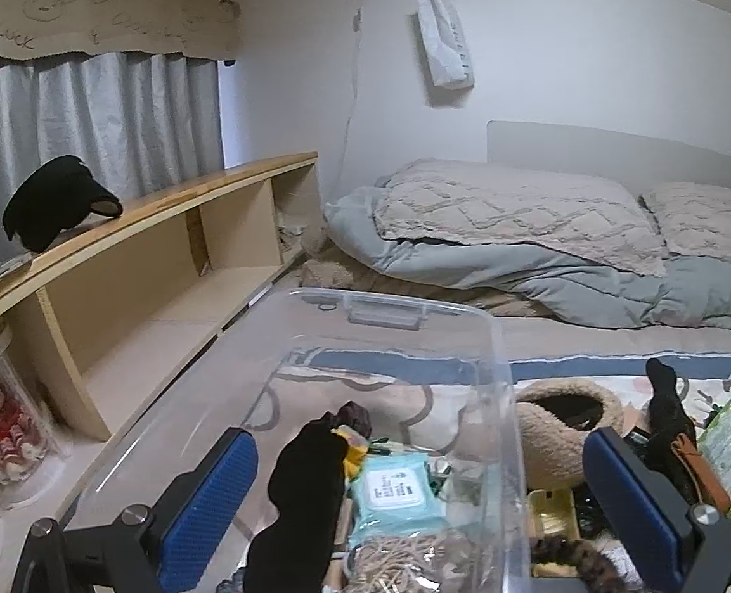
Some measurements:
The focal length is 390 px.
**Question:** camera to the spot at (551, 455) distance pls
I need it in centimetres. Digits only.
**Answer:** 35.0

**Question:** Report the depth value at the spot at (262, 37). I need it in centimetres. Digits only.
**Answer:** 112.3

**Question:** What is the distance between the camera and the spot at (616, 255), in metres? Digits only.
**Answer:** 0.726

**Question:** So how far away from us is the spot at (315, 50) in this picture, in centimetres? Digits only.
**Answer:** 111.2

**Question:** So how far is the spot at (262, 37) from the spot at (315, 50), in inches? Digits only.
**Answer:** 8.6

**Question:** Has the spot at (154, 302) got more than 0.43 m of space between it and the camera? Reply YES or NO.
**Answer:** YES

